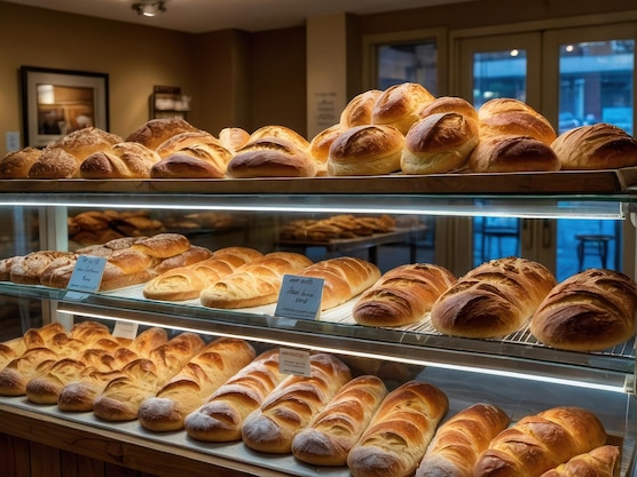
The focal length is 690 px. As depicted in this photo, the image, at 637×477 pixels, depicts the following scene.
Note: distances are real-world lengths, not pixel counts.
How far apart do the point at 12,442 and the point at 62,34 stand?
472 cm

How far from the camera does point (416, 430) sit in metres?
1.62

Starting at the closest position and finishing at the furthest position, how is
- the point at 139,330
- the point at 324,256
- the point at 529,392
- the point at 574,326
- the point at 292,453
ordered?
the point at 574,326, the point at 292,453, the point at 529,392, the point at 139,330, the point at 324,256

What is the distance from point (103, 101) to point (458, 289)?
5.38m

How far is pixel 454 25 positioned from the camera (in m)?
5.73

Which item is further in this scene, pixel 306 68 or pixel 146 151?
pixel 306 68

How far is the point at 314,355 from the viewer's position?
2133 millimetres

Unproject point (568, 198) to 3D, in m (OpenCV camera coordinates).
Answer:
(0.48, -0.08, 1.32)

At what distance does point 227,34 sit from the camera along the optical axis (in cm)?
681

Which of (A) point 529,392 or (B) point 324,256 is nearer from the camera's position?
(A) point 529,392

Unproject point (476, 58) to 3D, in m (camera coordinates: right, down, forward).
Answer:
(1.30, -1.49, 5.69)

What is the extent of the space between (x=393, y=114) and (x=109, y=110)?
5150 millimetres

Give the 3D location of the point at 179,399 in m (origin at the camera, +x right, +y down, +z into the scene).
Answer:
(-0.38, 0.44, 1.88)

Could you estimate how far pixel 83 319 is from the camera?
2804 millimetres

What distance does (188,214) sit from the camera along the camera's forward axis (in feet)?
17.4

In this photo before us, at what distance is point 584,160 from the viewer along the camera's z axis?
1384 mm

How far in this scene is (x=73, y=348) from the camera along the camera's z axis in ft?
7.79

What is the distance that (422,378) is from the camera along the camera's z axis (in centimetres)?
213

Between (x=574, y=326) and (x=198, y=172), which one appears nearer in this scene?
(x=574, y=326)

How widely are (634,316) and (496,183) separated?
389mm

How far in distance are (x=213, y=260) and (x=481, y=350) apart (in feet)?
3.29

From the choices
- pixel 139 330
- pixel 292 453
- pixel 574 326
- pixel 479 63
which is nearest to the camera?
pixel 574 326

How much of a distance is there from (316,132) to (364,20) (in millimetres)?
1090
